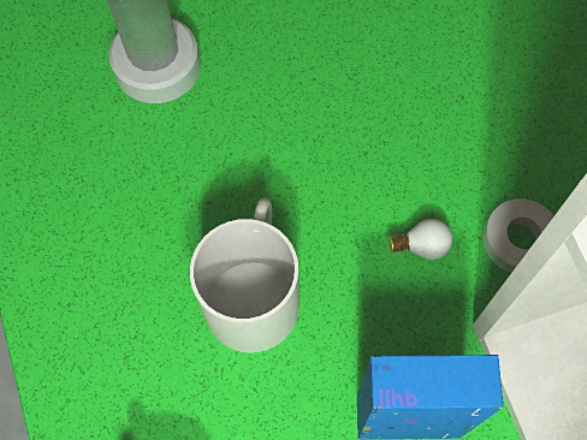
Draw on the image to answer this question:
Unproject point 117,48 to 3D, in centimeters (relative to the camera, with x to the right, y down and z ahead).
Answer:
(-17.3, -16.9, 81.1)

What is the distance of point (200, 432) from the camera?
710mm

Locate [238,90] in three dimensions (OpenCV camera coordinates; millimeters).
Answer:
(-55, -131, 832)

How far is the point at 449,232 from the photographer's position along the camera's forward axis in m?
0.740

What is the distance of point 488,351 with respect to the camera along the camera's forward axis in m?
0.716

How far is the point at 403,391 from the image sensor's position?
551 millimetres

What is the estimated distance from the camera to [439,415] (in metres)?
0.578

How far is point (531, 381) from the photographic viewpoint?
705mm

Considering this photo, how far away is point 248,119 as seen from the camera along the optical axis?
0.820m

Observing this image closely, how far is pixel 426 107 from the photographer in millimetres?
823

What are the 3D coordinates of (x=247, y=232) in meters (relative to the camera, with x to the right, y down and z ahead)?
(-0.038, 0.010, 0.687)

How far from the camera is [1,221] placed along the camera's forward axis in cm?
78.3
